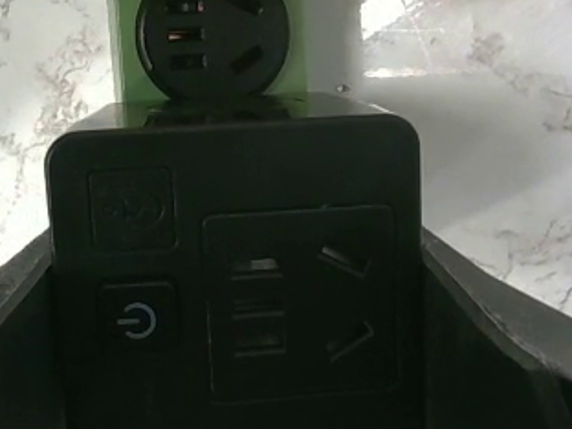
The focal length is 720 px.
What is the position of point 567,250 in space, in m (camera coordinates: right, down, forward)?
(0.069, 0.008, 0.181)

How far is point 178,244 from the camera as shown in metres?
0.116

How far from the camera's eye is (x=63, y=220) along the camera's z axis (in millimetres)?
114

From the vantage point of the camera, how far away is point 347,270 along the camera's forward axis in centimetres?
12.0

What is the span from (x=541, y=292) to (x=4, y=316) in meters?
0.137

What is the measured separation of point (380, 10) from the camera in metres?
0.186

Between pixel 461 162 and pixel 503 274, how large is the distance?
31mm

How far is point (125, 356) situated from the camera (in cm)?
11.9

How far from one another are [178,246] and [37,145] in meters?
0.150

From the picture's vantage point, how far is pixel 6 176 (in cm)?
25.7

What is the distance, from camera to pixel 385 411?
0.126 meters

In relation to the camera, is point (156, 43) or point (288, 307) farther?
point (156, 43)

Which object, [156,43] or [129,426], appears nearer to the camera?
[129,426]

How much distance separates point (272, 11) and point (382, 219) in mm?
71

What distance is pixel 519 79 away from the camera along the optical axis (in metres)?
0.176

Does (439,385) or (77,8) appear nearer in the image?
(439,385)

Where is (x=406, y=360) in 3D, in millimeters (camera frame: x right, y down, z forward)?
(20, 24, 124)
